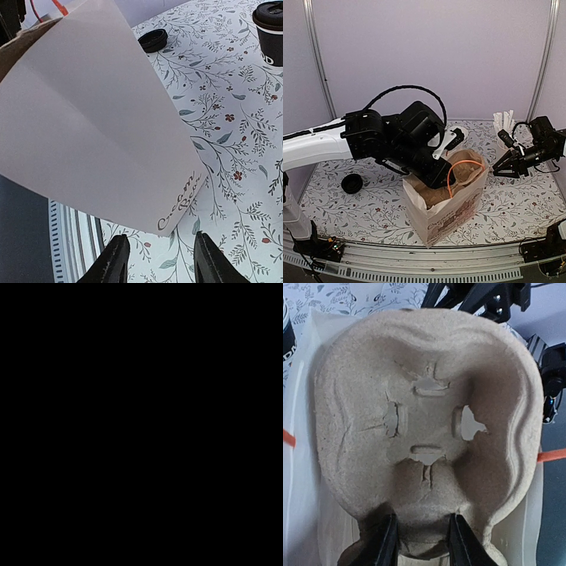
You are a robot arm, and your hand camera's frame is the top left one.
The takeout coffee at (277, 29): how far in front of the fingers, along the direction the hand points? 237 mm
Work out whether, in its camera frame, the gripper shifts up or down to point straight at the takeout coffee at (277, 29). up
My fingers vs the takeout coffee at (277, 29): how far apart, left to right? right by 193 mm
